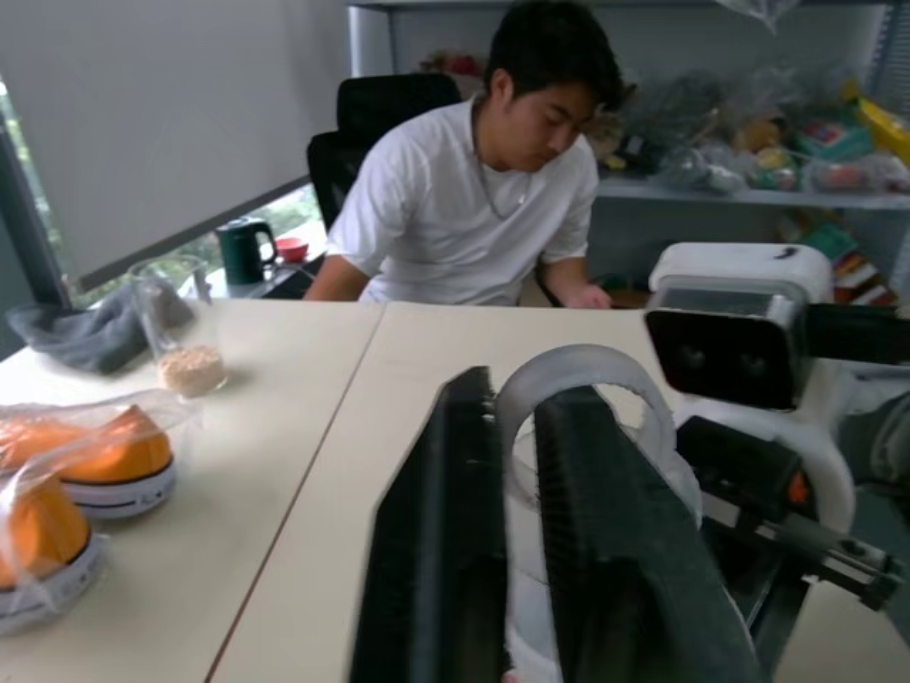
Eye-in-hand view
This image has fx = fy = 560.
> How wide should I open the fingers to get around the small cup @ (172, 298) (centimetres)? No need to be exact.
6 centimetres
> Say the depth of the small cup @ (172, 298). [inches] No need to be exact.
20 inches
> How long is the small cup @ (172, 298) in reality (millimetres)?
136 millimetres
